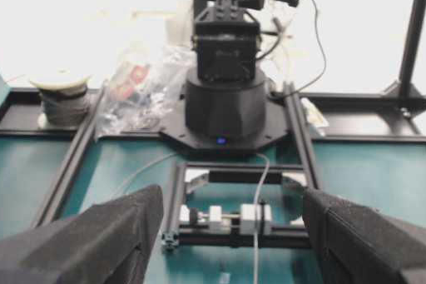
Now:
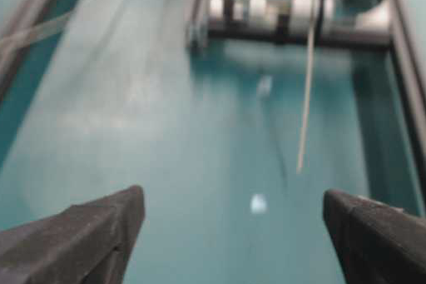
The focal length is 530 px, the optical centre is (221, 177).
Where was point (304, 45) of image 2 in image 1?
[253, 243]
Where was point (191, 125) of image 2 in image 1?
out of view
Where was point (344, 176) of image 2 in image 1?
out of view
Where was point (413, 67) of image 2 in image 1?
hidden
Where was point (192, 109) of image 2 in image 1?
out of view
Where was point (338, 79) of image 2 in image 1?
[280, 269]
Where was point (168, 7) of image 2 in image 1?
hidden
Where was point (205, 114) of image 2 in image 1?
out of view
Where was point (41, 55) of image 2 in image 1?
hidden
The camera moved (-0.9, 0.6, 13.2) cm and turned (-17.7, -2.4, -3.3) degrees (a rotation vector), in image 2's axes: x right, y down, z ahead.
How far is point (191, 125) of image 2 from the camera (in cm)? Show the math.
Same point in image 1: out of view, so can't triangulate
Estimated depth ≈ 39.3 cm
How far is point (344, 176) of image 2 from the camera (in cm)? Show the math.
Same point in image 1: out of view, so can't triangulate
Estimated depth ≈ 36.4 cm
